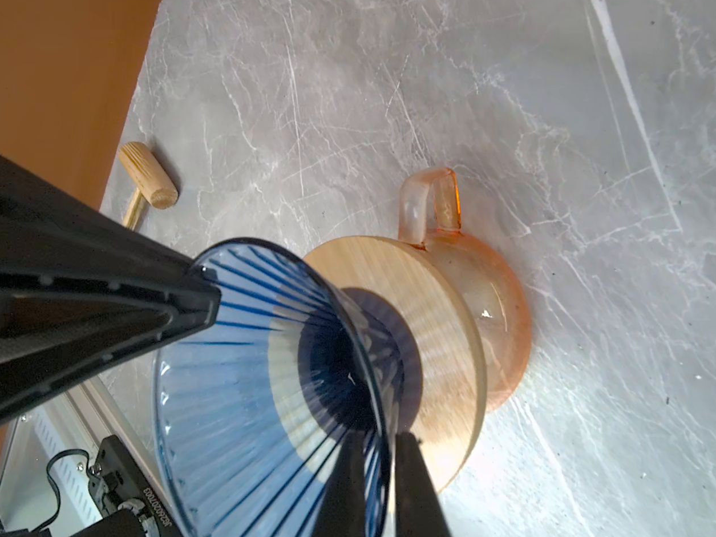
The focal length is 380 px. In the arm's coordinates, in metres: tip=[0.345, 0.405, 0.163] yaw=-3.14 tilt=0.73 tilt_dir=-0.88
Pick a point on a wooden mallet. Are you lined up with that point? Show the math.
Wooden mallet: at (155, 190)
Going straight down, the gripper lands at: (447, 397)
Error right in the picture ≈ -0.312 m
Error up in the picture ≈ 0.107 m
Picture right, in the arm's axes = (cos(yaw), sin(yaw)) = (cos(-3.14), sin(-3.14)) = (-1.000, -0.002)
Picture up, in the arm's axes = (-sin(yaw), cos(yaw)) = (0.002, -1.000)
Move = error right × picture right + error up × picture up = -0.312 × (-1.000, -0.002) + 0.107 × (0.002, -1.000) = (0.312, -0.106) m
New position = tip + move = (0.345, 0.405) + (0.312, -0.106) = (0.657, 0.299) m
Length of the move = √(0.312² + (-0.106)²) = 0.330 m
Lined up (within 0.02 m)? 0.330 ≥ 0.02, so no
